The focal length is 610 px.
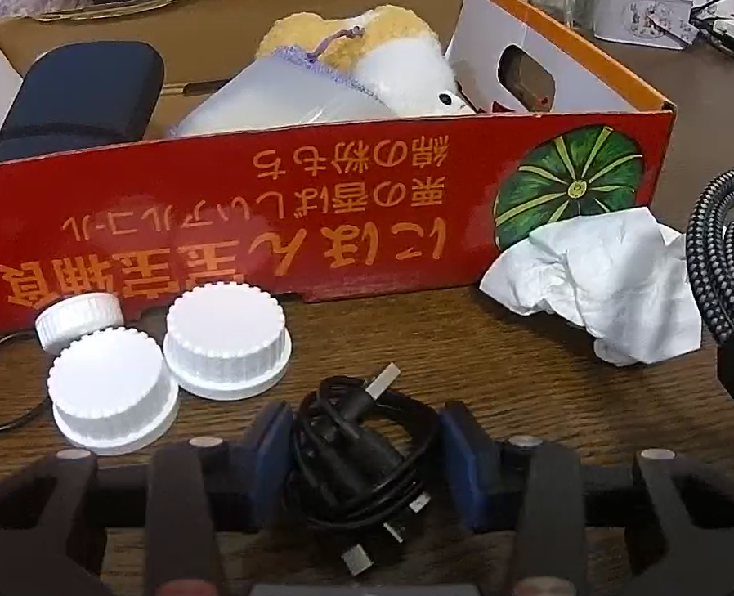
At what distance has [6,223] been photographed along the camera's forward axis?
167 mm

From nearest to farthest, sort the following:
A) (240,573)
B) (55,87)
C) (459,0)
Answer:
(240,573) < (55,87) < (459,0)

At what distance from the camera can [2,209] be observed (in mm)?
164

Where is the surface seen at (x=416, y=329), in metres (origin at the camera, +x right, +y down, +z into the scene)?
(0.017, 0.011, 0.207)

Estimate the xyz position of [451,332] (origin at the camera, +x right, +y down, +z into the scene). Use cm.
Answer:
(2.9, 1.2, 20.7)

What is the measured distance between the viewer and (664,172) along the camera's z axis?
0.987 feet

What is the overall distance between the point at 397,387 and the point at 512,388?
0.036m

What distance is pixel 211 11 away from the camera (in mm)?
341

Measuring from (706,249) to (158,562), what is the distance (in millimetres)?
141

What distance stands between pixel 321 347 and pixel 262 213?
0.158 ft

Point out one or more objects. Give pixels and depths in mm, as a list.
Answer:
- red box (226, 226): 185 mm
- brown wood-grain bench (625, 410): 179 mm

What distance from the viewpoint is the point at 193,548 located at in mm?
70

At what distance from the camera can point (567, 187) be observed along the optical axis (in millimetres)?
199

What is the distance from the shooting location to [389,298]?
219 mm

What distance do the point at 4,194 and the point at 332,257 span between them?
10.8 centimetres

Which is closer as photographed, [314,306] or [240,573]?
[240,573]

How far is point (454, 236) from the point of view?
20.5cm

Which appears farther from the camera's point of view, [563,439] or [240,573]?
[563,439]
